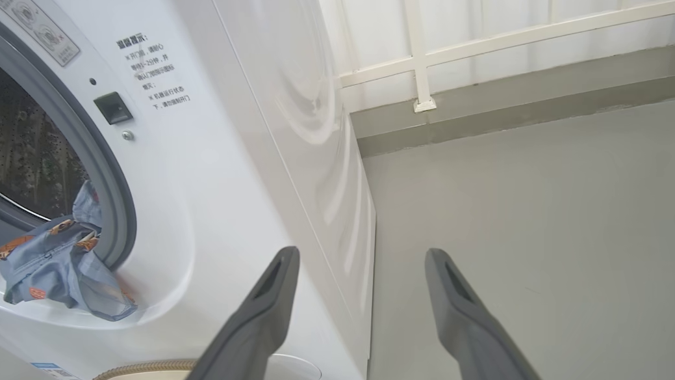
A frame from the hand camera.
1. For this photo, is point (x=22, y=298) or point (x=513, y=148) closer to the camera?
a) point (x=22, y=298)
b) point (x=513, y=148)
a
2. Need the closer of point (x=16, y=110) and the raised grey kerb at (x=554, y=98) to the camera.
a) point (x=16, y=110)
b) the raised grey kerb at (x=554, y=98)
a
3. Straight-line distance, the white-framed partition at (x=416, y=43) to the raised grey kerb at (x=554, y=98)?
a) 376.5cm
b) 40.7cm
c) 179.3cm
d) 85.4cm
b
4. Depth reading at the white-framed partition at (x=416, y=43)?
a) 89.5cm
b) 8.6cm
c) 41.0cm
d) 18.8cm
a
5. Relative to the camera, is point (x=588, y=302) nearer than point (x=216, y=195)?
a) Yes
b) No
b
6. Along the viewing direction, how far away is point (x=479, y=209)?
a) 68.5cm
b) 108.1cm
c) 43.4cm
a
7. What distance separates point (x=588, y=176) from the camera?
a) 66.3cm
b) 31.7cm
a
